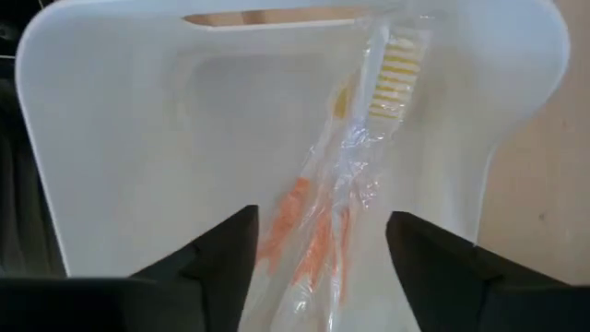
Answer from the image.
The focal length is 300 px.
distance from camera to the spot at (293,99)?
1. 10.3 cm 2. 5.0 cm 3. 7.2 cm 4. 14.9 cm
4.
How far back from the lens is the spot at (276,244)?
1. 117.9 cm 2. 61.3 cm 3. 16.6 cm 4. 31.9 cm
3.
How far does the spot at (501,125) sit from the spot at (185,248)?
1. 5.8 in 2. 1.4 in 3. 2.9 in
1.
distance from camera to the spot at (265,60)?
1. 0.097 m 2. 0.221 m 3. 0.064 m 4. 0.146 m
4.
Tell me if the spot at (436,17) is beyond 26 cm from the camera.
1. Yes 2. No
2.
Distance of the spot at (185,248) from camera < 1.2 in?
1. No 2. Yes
1.
